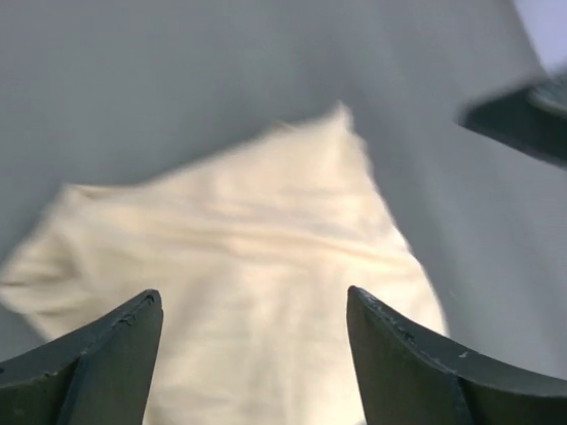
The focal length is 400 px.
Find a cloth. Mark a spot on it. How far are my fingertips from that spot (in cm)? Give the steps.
Where the fingertips would meet: pixel (252, 298), depth ≈ 14.9 cm
Cloth: pixel (252, 240), depth ≈ 25.7 cm
Ahead = object depth − fingertip depth = 25.7 − 14.9 = 10.8 cm
Right of the fingertips ≈ 0.1 cm
Down from the fingertips ≈ -2.3 cm
Straight-line distance = √(ahead² + right² + down²) = √(10.8² + 0.1² + (-2.3)²) = 11.0 cm
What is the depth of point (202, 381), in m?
0.218
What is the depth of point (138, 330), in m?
0.119
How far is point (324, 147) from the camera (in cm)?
30.9
